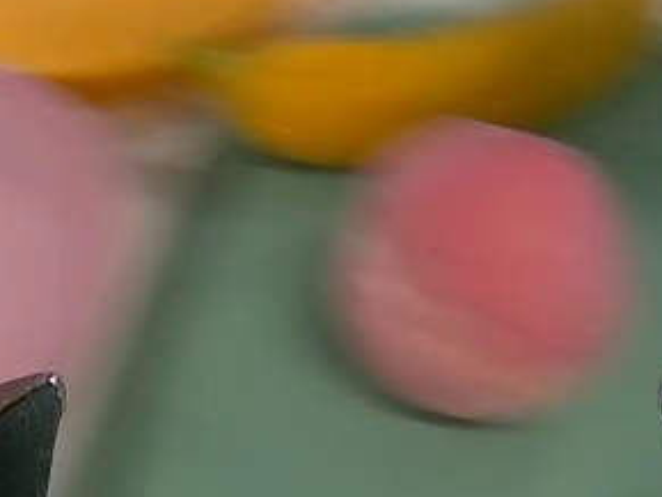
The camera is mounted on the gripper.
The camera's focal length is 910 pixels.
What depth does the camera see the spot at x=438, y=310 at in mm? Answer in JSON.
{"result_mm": 206}

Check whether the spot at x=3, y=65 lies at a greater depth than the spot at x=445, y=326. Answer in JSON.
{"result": true}

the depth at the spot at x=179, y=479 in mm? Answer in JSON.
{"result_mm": 217}

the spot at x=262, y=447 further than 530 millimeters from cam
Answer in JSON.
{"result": false}

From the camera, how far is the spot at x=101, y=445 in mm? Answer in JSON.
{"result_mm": 224}

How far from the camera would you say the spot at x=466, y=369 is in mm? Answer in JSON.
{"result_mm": 210}

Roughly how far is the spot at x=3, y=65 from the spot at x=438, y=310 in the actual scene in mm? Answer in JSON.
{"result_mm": 189}

